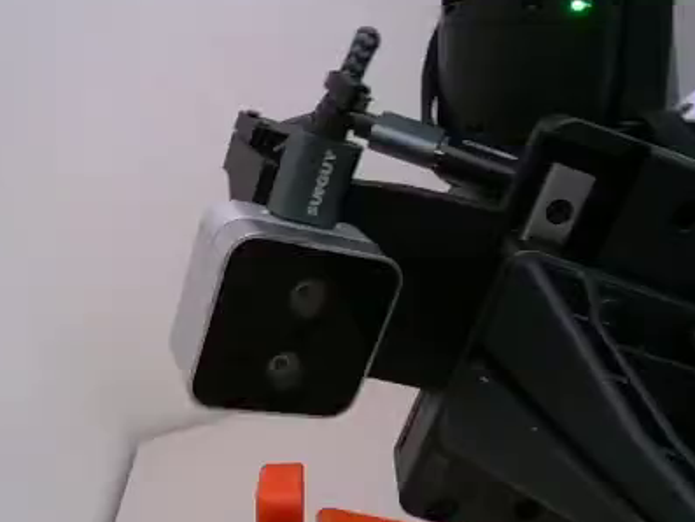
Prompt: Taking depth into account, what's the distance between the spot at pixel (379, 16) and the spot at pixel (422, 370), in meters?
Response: Approx. 0.740 meters.

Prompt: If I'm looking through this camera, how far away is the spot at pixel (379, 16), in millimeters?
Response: Approx. 840 millimeters.

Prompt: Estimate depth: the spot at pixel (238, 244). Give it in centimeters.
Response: Approx. 13.6 centimeters.

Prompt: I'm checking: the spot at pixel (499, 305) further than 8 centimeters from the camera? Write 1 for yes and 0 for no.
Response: 1

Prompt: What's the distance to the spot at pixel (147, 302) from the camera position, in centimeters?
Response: Approx. 92.8 centimeters.

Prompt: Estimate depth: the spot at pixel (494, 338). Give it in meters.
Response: Approx. 0.144 meters.

